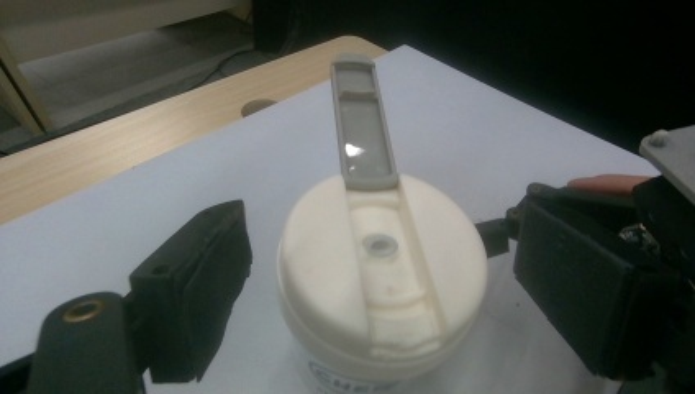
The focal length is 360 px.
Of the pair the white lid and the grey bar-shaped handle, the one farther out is the grey bar-shaped handle.
